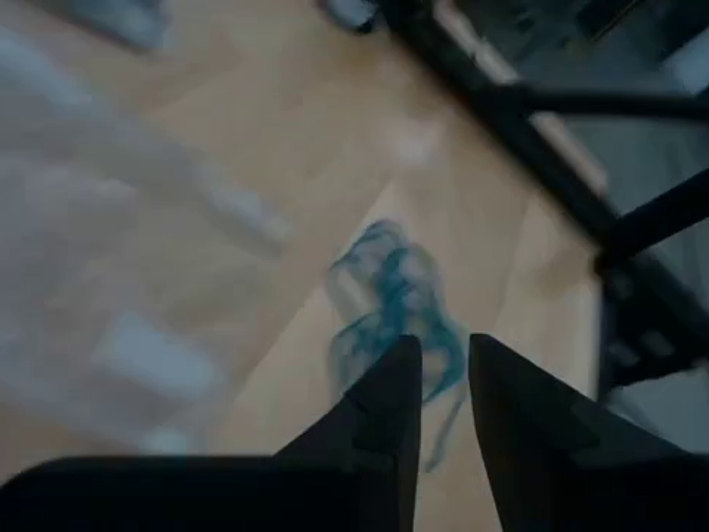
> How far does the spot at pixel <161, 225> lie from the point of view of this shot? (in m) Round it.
0.25 m
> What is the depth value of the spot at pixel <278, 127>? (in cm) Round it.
33 cm
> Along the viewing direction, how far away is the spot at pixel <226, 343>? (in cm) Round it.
24 cm
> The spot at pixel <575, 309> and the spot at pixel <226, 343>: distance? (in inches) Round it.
13 in
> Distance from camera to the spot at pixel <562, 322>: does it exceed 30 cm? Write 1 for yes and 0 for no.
1
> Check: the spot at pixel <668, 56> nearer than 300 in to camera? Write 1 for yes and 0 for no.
1
